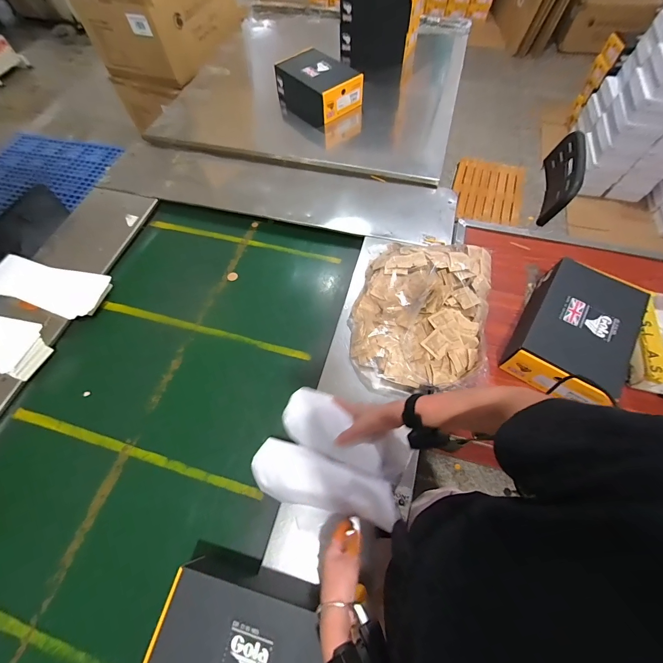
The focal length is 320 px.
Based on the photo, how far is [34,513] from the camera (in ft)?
2.878

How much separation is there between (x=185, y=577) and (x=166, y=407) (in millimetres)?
411

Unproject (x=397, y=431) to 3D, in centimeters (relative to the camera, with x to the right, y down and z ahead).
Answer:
(13.4, 20.5, 64.6)

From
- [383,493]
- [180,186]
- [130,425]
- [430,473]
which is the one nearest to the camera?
[383,493]

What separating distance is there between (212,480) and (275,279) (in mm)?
607

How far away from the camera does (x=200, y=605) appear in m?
0.536

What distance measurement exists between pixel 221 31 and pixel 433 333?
2.006 metres

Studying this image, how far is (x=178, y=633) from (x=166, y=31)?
2144 millimetres

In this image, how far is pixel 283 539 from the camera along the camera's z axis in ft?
2.152

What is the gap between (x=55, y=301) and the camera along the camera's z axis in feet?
3.123

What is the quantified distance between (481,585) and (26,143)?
2.536 meters

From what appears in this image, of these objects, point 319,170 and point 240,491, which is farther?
point 319,170

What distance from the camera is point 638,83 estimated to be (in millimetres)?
1546

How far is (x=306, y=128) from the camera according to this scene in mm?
1411

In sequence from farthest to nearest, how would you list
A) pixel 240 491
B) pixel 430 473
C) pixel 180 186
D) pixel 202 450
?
pixel 430 473, pixel 180 186, pixel 202 450, pixel 240 491

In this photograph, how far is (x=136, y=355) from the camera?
1057 mm

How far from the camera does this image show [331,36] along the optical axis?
5.710ft

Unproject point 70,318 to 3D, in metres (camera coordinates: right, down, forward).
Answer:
(-0.755, -0.038, 0.913)

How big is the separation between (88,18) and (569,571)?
2.469 metres

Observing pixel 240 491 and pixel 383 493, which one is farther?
pixel 240 491

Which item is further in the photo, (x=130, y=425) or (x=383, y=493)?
(x=130, y=425)

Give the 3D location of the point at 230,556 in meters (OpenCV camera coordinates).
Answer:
(-0.215, 0.478, 0.672)

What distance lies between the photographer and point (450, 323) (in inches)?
29.32
